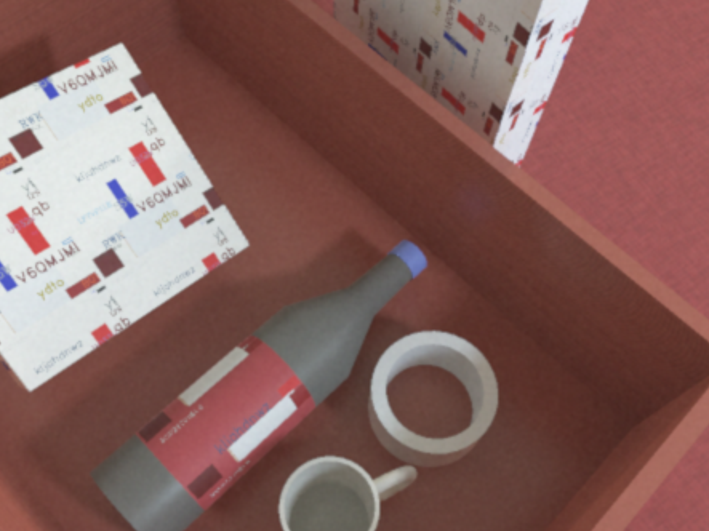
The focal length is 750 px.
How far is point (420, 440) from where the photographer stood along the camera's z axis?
1.804 ft

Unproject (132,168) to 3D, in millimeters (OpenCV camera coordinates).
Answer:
(-163, -70, 555)

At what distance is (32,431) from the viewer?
0.591 metres

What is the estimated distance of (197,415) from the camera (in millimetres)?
525

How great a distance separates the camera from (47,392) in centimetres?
60.6

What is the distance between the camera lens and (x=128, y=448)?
0.521m

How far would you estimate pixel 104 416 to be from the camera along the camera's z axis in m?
0.599

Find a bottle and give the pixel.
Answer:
(245, 403)

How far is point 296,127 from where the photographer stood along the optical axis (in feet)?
2.363

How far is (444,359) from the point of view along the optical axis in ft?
1.999

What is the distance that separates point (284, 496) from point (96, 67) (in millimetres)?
332

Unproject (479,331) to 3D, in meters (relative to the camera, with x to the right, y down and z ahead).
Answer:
(0.109, 0.058, 0.643)
